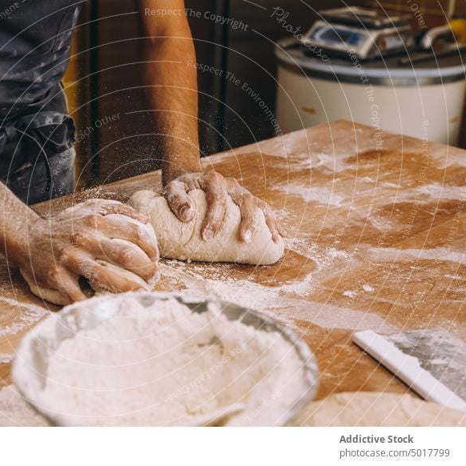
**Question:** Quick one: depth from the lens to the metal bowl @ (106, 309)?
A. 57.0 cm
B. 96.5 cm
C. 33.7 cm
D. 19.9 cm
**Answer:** B

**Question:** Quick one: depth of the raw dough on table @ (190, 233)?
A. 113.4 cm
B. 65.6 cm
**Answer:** A

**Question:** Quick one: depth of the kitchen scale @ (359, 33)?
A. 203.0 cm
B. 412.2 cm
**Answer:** A

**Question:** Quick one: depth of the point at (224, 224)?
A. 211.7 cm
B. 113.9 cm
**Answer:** B

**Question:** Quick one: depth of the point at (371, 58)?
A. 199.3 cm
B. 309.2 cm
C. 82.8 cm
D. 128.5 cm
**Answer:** A

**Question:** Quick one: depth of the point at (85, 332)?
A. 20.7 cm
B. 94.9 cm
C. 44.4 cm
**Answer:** B

